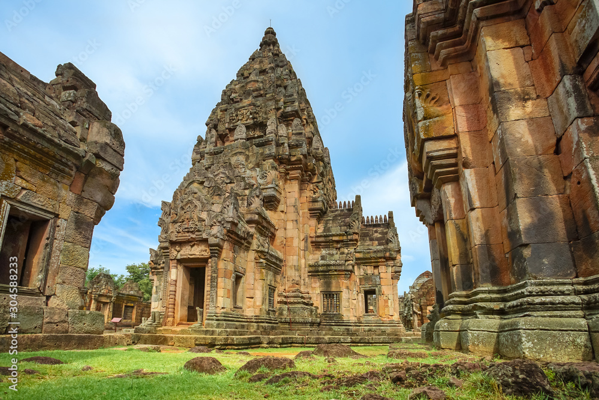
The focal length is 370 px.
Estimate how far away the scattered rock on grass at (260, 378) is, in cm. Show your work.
Endpoints: (248, 379), (270, 375)
Real span ≈ 22.1 cm
Span in the image = √((270 − 248)² + (379 − 375)²) = 22 px
Distance = focal length × real span / span in the image = 370 × 22.1 / 22 = 371.7 cm
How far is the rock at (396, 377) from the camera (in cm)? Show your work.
Endpoints: (389, 377), (407, 377)
Real span ≈ 15.1 cm
Span in the image = 407 − 389 = 18 px
Distance = focal length × real span / span in the image = 370 × 15.1 / 18 = 310.4 cm
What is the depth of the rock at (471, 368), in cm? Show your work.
Endpoints: (451, 374), (486, 366)
Real span ≈ 30.7 cm
Span in the image = √((486 − 451)² + (374 − 366)²) = 36 px
Distance = focal length × real span / span in the image = 370 × 30.7 / 36 = 315.5 cm
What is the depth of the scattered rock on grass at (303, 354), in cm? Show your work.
Endpoints: (295, 355), (313, 354)
Real span ≈ 28.9 cm
Span in the image = √((313 − 295)² + (355 − 354)²) = 18 px
Distance = focal length × real span / span in the image = 370 × 28.9 / 18 = 594.1 cm
